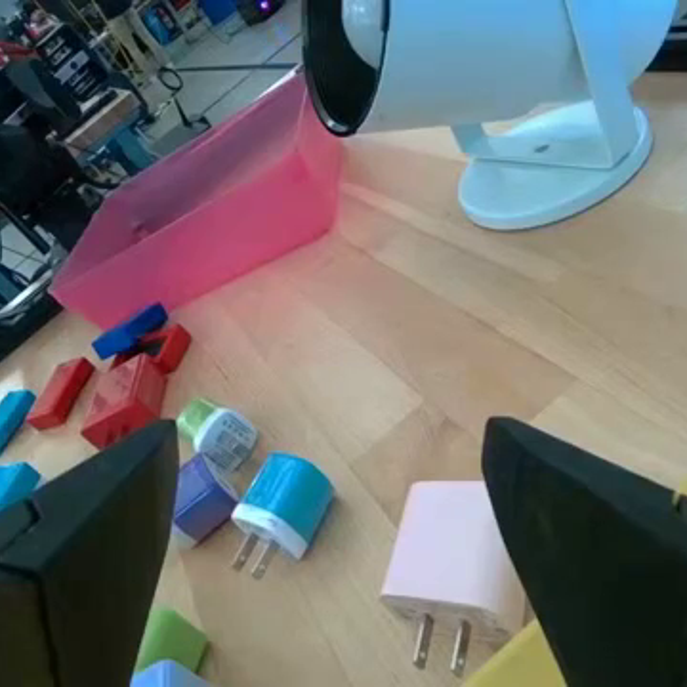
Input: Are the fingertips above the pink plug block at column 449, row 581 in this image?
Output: Yes
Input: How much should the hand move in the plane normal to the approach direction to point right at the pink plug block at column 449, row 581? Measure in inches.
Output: 1.6 in to the right, then 3.1 in down
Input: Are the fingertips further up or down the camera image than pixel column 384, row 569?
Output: Up
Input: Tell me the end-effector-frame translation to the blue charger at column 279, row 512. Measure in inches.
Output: 0.5 in to the left, then 3.8 in down, then 4.5 in forward
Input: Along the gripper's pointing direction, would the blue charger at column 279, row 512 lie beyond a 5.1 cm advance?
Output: Yes
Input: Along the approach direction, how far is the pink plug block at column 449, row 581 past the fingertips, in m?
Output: 0.056 m
